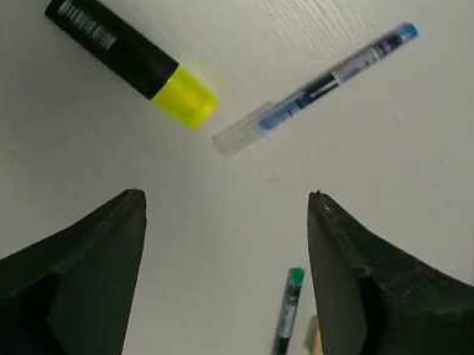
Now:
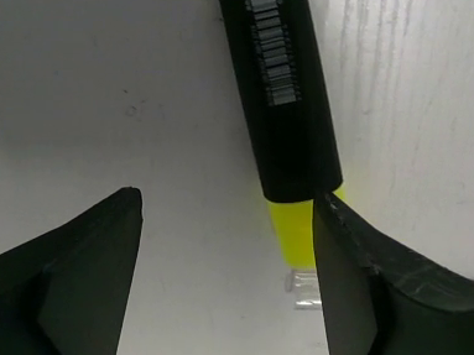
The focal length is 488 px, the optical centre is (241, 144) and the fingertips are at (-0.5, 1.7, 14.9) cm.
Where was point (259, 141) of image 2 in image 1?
[121, 71]
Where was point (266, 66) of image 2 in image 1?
[89, 33]
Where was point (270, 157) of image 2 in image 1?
[131, 75]
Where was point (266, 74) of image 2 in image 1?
[93, 37]
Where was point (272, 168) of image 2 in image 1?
[138, 80]
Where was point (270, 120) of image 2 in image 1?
[114, 56]
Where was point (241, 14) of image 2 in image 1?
[60, 17]
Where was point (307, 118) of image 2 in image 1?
[131, 44]
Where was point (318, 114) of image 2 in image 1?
[137, 40]
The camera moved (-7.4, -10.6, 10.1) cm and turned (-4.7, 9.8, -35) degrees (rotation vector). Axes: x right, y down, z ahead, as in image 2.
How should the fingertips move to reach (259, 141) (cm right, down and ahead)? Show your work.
Same point in image 1: (121, 71)
Lens distortion: small
Without the rotation = (121, 71) rotated by (4.7, -9.8, 35) degrees = (112, -59)
Shift in y = -59 - 141 = -200 px
Pixels from centre = -59 - 144 = -203 px
Depth = (focal length × move down - pixels from centre × move ahead) / shift = (488 × (-10.6) - (-203) × 10.1) / (-200) = (-5172.8 - (-2050.3)) / (-200) = -3122.5 / (-200) = 15.6 cm
Right of the camera = (x - centre x) × depth / focal length = (259 - 241) × 15.6 / 488 = 0.6 cm
Down from the camera = (y - centre y) × depth / focal length = (141 - 144) × 15.6 / 488 = -0.1 cm
Offset = (right, down, depth) - fingertips = (0.6, -0.1, 15.6) - (-0.5, 1.7, 14.9) = (1.1, -1.8, 0.7) cm
Would the fingertips close on that exact spot? no
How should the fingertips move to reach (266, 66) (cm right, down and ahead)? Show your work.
Same point in image 1: (89, 33)
Lens distortion: small
Without the rotation = (89, 33) rotated by (4.7, -9.8, 35) degrees = (106, -115)
Shift in y = -115 - 66 = -181 px
Pixels from centre = -115 - 144 = -259 px
Depth = (focal length × move down - pixels from centre × move ahead) / shift = (488 × (-10.6) - (-259) × 10.1) / (-181) = (-5172.8 - (-2615.9)) / (-181) = -2556.9 / (-181) = 14.1 cm
Right of the camera = (x - centre x) × depth / focal length = (266 - 241) × 14.1 / 488 = 0.7 cm
Down from the camera = (y - centre y) × depth / focal length = (66 - 144) × 14.1 / 488 = -2.3 cm
Offset = (right, down, depth) - fingertips = (0.7, -2.3, 14.1) - (-0.5, 1.7, 14.9) = (1.2, -4.0, -0.8) cm
Would the fingertips close on that exact spot? no
